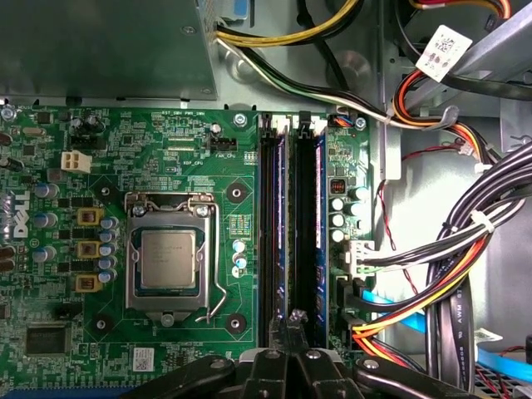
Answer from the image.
- If the processor socket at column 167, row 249 had to be moved to sit on the centre marker, should it go left or right?
= right
- If this photo were mirrored left to right, would the part of the board at column 154, row 150 end up on the right half?
= yes
